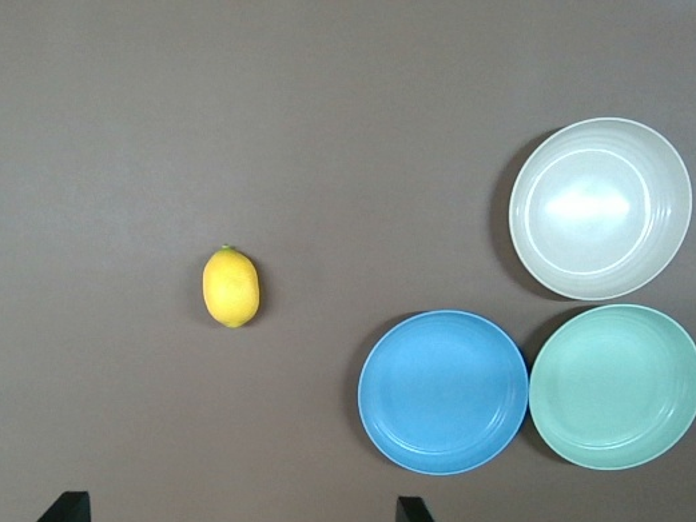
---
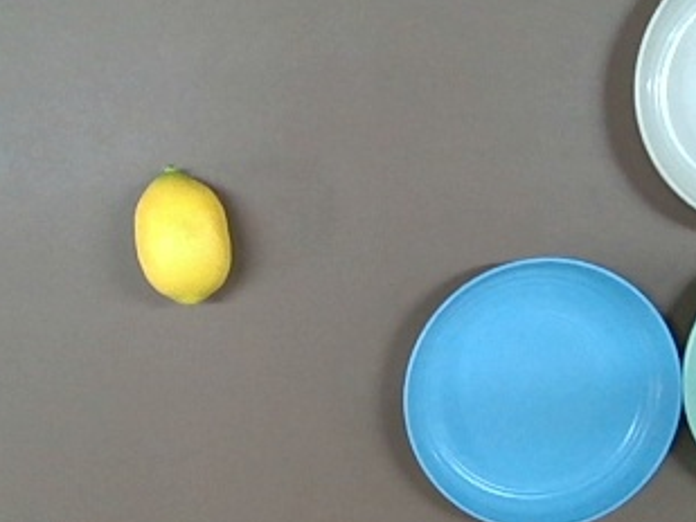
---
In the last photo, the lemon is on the left.
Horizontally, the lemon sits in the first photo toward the left.
